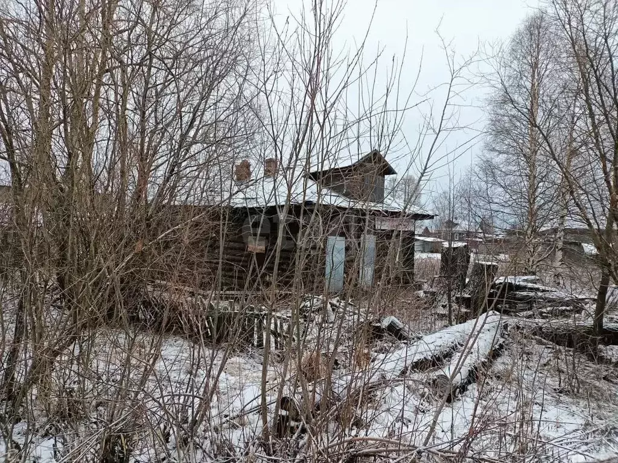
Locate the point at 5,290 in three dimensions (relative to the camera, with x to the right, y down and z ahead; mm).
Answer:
(-2672, 517, 3246)

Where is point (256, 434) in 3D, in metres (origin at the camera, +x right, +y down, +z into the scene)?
(-0.38, 1.50, 2.71)

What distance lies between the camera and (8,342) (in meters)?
3.23

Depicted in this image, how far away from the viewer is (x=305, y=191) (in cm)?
266

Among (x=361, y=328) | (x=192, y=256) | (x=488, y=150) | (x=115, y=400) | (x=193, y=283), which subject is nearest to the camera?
(x=115, y=400)

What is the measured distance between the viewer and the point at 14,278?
3.35 metres

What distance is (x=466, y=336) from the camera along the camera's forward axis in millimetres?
5305

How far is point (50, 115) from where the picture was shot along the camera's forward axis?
10.6ft

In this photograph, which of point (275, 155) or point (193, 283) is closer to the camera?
point (275, 155)

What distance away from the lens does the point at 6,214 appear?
152 inches

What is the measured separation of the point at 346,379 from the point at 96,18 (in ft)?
13.7

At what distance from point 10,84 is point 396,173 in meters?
3.84

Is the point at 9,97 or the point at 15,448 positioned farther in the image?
the point at 9,97

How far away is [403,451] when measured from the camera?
7.99 ft

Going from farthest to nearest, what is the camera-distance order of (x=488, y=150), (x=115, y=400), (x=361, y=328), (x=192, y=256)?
(x=488, y=150)
(x=192, y=256)
(x=361, y=328)
(x=115, y=400)

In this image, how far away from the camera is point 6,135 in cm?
339

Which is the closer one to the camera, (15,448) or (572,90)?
(15,448)

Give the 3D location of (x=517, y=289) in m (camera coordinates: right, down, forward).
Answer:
(5.00, 1.38, 8.85)

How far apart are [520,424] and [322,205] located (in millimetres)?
2313

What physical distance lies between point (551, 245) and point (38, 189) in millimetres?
4782

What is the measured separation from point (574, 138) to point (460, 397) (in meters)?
4.48

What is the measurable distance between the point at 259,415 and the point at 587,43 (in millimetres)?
6964

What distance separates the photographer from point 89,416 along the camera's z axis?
271 centimetres
